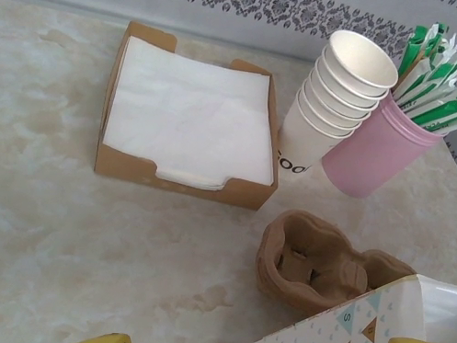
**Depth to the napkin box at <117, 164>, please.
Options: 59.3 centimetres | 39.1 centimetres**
39.1 centimetres

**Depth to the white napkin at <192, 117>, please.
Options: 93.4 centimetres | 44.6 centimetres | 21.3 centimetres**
44.6 centimetres

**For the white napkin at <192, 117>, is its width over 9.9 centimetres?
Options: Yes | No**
Yes

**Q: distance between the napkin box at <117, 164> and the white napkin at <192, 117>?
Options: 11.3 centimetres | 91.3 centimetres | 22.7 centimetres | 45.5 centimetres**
11.3 centimetres

